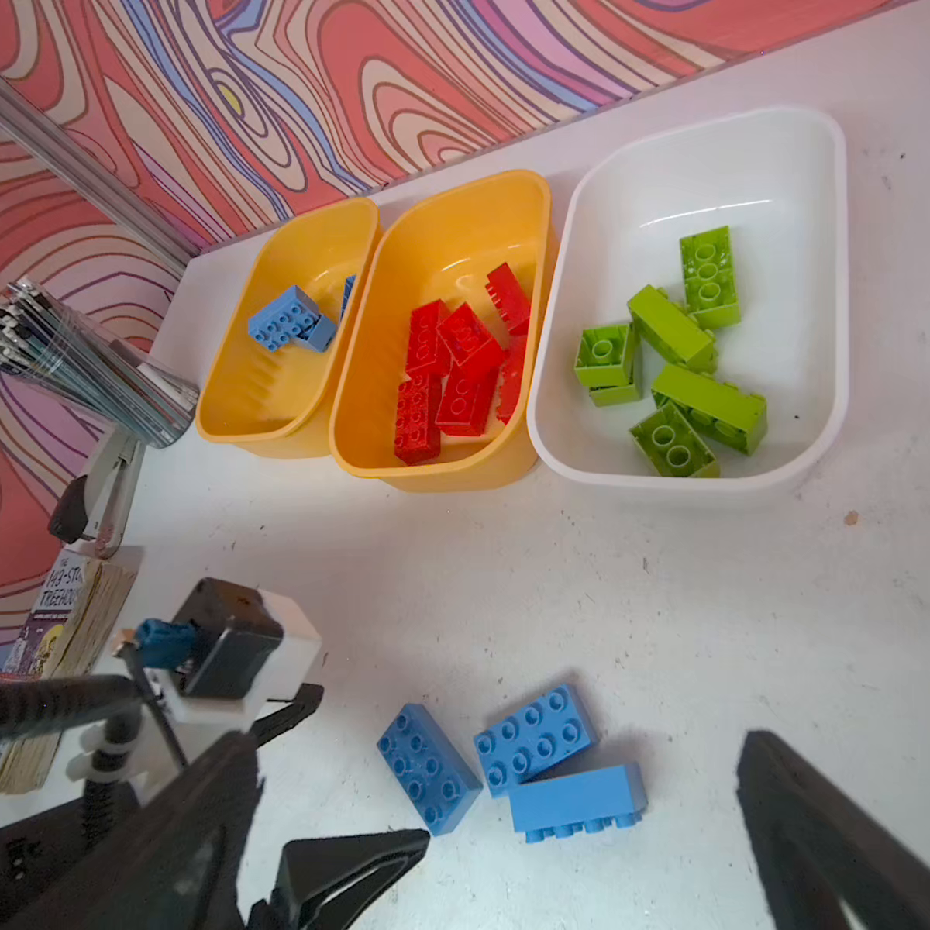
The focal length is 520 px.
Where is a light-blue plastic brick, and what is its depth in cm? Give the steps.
Location: (564, 805)
Endpoints: (512, 817), (644, 792)
Size in the image = √((644 − 512)² + (817 − 792)²) = 134 px
Actual size ≈ 6.7 cm
Depth = focal length × actual size / size in the image = 520 × 6.7 / 134 = 26.0 cm
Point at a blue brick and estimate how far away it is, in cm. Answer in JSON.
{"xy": [435, 776], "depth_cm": 30.4}
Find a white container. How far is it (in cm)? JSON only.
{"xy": [750, 172], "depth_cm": 36.0}
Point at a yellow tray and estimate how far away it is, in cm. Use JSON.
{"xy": [270, 392], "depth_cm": 54.7}
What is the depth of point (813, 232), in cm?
34.2
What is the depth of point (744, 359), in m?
0.336
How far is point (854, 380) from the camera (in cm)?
30.4
